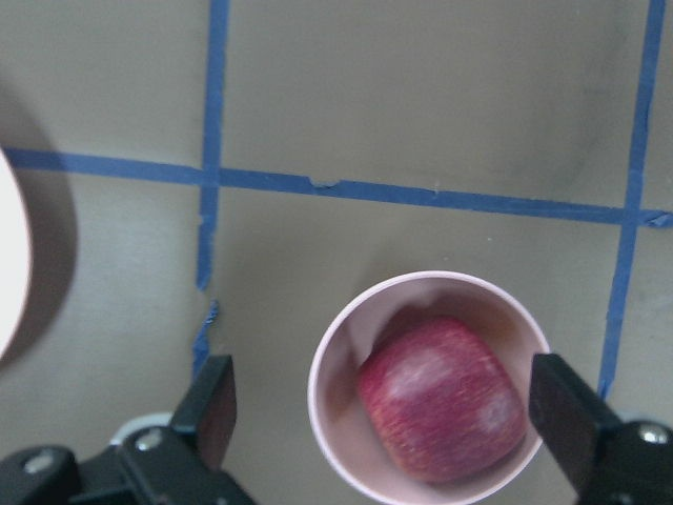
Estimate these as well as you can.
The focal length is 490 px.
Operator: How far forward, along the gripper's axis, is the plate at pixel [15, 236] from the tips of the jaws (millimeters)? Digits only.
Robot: 84
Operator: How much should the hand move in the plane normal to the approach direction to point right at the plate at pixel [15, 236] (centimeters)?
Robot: 17.4 left, 2.8 up
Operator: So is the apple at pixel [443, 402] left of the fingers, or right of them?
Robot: right
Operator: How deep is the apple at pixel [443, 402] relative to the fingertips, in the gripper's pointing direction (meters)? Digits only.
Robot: 0.056
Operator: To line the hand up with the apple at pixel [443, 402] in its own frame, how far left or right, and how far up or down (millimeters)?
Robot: 31 right, 42 down
